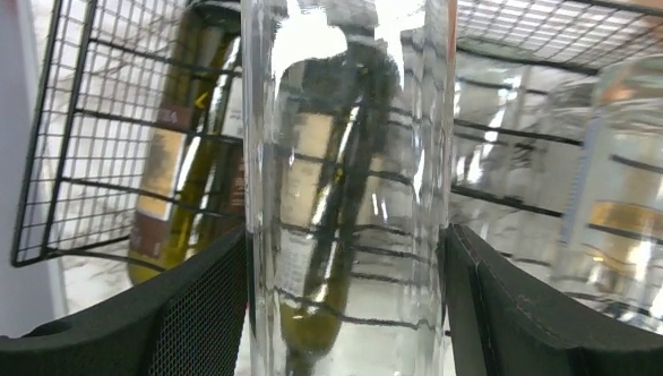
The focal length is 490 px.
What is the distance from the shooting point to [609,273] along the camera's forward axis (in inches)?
7.97

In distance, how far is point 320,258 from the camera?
4.70 inches

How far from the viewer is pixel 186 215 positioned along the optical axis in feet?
1.09

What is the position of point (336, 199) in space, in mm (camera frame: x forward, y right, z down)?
(117, 1, 3)

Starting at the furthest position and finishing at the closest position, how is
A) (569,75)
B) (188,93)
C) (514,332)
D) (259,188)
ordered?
(569,75) → (188,93) → (259,188) → (514,332)

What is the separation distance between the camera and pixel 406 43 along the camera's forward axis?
0.11 metres

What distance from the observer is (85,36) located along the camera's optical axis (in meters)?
0.30

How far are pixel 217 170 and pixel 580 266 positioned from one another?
0.23 metres

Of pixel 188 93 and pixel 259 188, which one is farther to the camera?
pixel 188 93

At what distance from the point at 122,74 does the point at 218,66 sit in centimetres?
13.0

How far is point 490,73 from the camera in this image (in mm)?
369

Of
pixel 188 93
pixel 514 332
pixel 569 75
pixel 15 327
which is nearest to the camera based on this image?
pixel 514 332

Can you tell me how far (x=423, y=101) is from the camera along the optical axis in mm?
115

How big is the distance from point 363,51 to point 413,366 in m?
0.08

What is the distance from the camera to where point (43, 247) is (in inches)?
11.43

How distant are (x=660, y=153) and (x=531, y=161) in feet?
0.57

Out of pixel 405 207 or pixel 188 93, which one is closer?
pixel 405 207

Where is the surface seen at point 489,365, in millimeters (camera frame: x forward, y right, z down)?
(87, 29, 32)

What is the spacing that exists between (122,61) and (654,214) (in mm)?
391

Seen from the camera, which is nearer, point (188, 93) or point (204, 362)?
point (204, 362)

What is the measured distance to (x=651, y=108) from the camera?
0.20m

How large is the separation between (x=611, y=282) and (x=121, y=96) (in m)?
0.38

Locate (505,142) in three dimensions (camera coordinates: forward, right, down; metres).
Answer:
(0.371, 0.136, -0.036)
